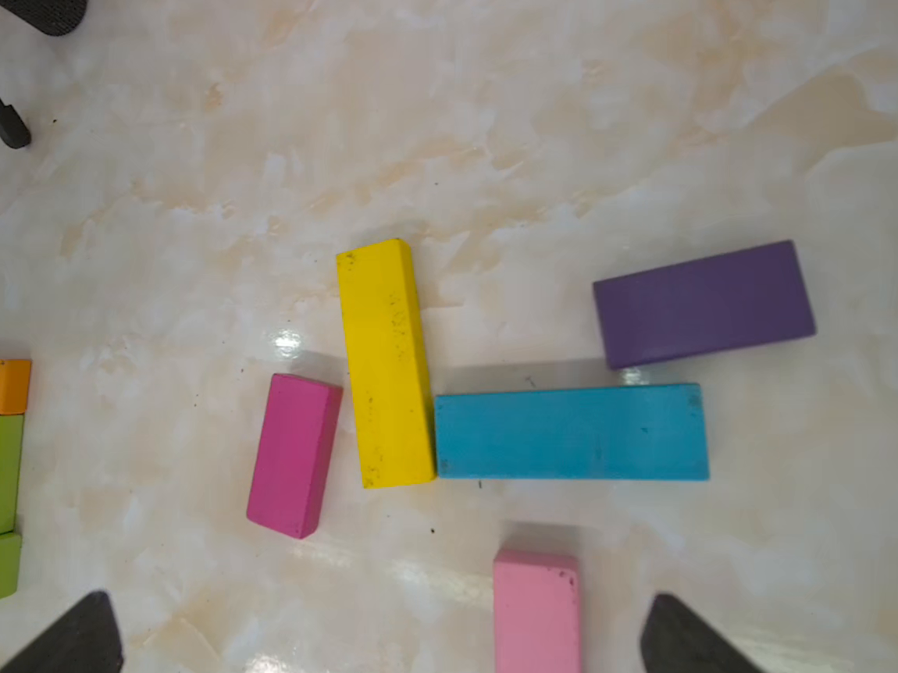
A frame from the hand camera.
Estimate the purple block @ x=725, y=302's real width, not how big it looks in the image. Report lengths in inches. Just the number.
1.1
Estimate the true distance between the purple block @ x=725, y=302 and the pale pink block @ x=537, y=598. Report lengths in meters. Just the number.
0.112
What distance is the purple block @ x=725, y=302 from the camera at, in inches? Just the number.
6.8
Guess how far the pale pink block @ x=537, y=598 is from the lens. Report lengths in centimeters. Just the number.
18.1
